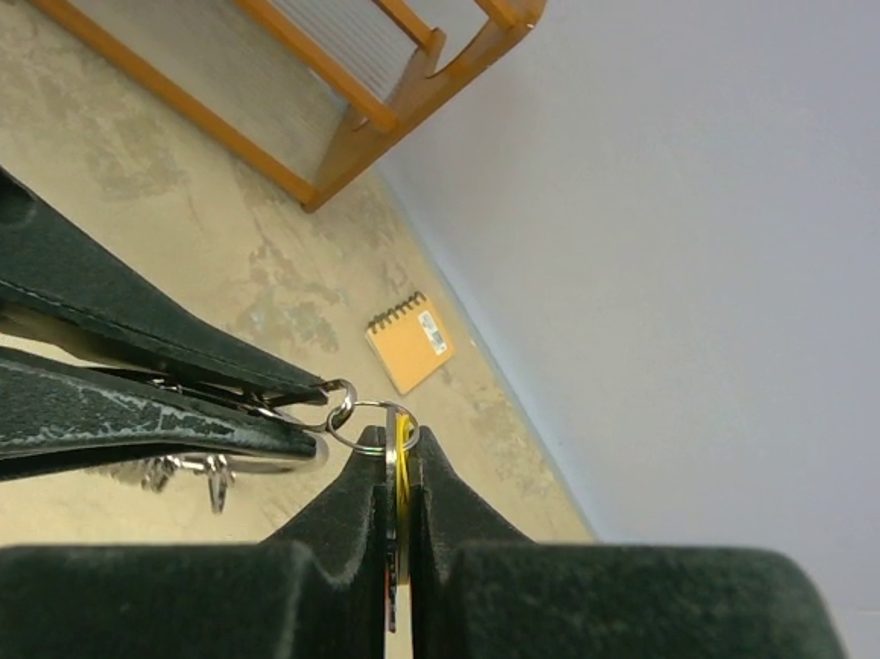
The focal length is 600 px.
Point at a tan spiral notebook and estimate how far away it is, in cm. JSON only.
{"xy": [409, 337], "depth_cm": 66.0}
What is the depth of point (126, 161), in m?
0.51
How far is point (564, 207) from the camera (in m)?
0.63
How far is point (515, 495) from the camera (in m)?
0.72
